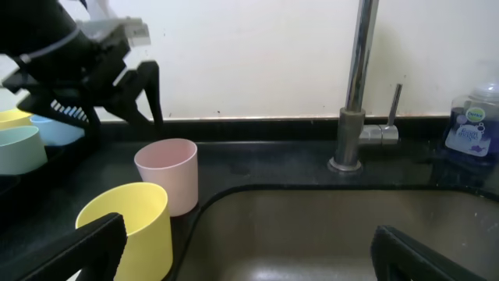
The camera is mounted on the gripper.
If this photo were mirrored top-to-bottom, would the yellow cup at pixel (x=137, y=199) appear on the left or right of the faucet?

Left

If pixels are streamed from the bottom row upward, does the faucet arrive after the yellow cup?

Yes

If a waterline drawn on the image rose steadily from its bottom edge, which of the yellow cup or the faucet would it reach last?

The faucet

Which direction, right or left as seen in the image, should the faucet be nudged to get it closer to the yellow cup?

Left

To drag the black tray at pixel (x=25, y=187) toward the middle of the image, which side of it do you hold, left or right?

Right

